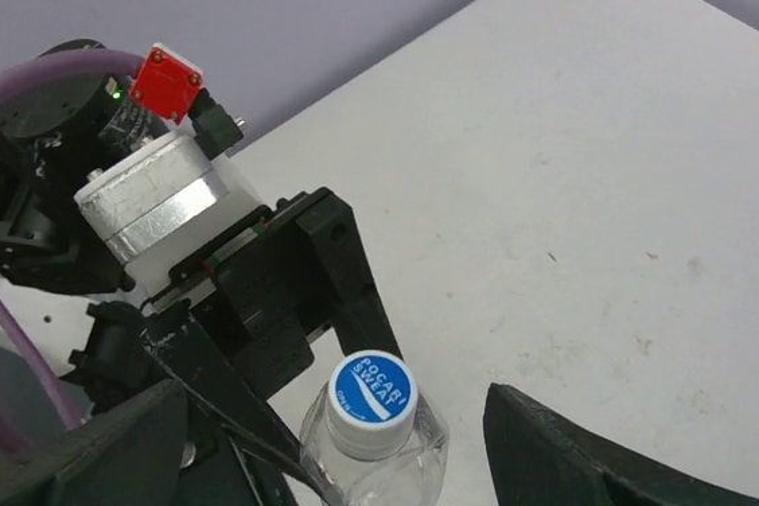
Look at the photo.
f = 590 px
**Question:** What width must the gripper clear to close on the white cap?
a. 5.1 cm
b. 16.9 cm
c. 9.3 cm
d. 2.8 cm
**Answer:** d. 2.8 cm

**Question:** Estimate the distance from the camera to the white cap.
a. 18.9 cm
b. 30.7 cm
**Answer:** a. 18.9 cm

